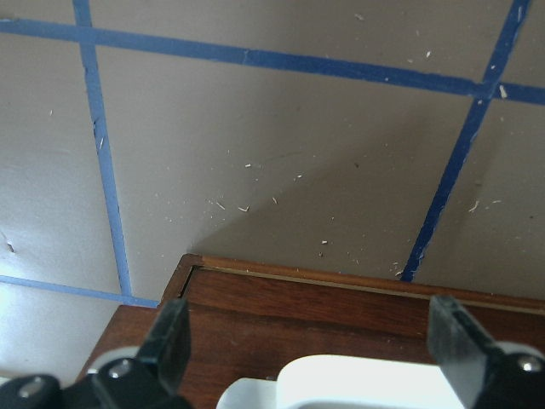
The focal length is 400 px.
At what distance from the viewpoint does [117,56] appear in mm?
244

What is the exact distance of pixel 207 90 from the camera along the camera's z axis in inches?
9.85

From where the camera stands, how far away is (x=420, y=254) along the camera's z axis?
0.30 metres

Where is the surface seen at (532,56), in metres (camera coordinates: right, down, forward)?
(0.140, -0.081, 0.218)

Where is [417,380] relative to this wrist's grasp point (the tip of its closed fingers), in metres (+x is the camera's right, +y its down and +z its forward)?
(0.056, 0.048, 0.035)

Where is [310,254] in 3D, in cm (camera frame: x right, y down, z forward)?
(2.5, 4.0, 31.7)

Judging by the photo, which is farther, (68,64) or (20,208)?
(20,208)

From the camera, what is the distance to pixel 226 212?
11.91 inches

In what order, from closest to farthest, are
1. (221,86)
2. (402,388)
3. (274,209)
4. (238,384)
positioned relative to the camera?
(402,388)
(238,384)
(221,86)
(274,209)

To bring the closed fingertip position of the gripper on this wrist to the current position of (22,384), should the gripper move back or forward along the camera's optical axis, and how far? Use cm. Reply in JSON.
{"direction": "back", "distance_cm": 6.9}

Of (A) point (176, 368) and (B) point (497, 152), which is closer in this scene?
(A) point (176, 368)

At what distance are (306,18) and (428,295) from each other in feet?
0.72

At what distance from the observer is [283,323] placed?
0.28 m

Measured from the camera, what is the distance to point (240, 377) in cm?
24.2

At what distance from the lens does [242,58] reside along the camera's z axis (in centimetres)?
23.6

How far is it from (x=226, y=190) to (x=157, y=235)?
77 mm

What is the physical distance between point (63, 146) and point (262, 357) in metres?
0.20

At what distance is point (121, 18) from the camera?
232 mm

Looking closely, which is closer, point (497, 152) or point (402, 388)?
point (402, 388)

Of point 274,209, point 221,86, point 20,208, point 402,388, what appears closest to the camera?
point 402,388

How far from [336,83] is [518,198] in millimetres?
147

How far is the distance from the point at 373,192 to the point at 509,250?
4.47 inches

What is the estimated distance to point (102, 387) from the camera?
0.296 ft

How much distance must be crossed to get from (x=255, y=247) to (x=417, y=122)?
154mm

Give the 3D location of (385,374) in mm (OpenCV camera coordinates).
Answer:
(53, 85, 197)

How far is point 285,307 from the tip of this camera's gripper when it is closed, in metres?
0.14

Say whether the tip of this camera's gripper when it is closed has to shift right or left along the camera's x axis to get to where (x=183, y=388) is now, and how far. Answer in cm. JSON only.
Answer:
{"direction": "left", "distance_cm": 6.7}
